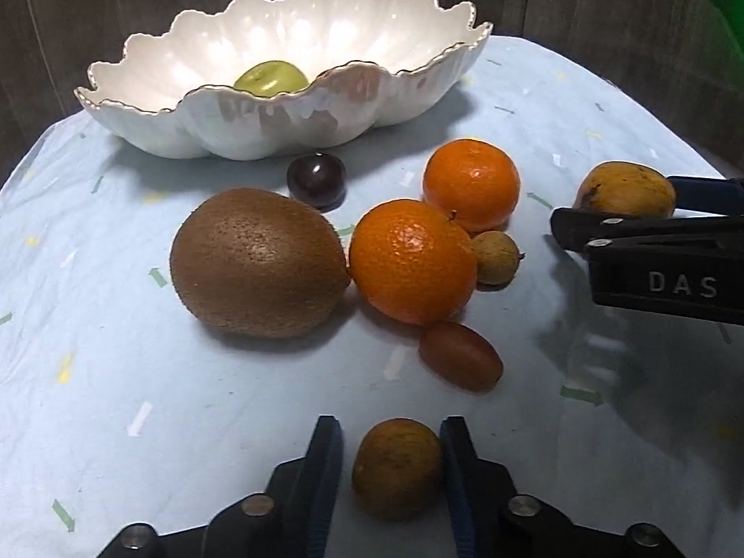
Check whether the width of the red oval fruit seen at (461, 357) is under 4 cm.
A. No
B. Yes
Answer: B
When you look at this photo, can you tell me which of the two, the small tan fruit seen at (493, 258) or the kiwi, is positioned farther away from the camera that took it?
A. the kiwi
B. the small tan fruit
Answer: B
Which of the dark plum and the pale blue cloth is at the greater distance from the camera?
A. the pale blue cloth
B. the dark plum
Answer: B
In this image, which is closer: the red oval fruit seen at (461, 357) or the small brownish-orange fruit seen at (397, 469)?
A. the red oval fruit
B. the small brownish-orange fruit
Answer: B
